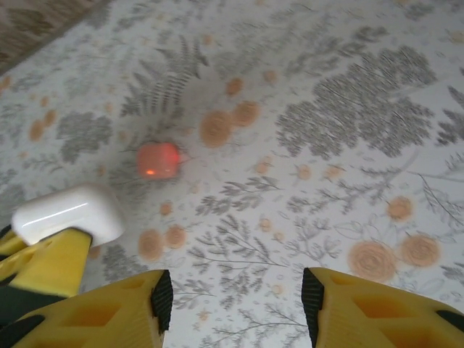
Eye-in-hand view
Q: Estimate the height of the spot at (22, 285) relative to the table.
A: Around 20.1 centimetres.
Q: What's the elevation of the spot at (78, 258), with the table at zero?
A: Around 17.9 centimetres.
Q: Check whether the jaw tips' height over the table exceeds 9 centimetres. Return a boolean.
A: True.
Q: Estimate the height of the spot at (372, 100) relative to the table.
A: Around 0.0 centimetres.
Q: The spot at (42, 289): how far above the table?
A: Around 19.3 centimetres.
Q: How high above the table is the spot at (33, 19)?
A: Around 2.1 centimetres.
